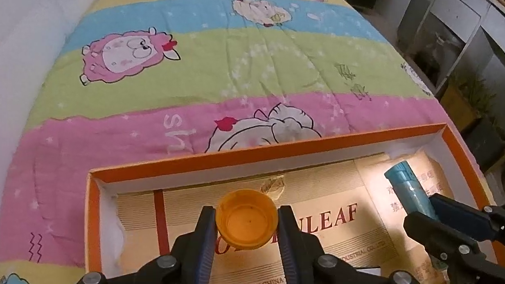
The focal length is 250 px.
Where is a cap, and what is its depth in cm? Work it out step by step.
Location: (246, 222)
Edges: (246, 188), (246, 250)
Apparent size = 250 - 188 = 62 px
Actual size ≈ 3.0 cm
Depth = focal length * actual size / apparent size = 250 * 3.0 / 62 = 12.1 cm
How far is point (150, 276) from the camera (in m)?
0.07
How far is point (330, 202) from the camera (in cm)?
16.5
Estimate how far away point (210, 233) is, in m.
0.10
